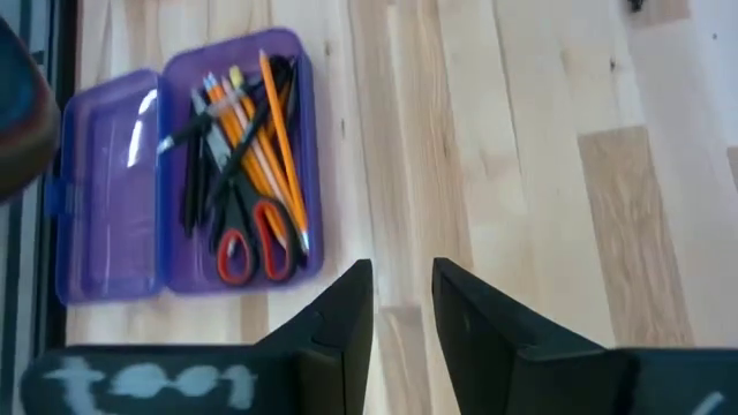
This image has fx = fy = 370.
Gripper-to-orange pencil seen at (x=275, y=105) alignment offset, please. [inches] 4 inches to the left, 1 inch up.
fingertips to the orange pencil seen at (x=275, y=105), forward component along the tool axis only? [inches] 9 inches.
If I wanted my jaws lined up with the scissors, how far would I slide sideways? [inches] 5 inches to the left.
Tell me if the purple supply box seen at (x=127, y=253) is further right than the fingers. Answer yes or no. No.
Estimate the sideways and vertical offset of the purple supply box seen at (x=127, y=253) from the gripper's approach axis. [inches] Move the gripper 10 inches to the left and 4 inches down.
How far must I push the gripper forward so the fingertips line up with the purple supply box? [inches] 9 inches.
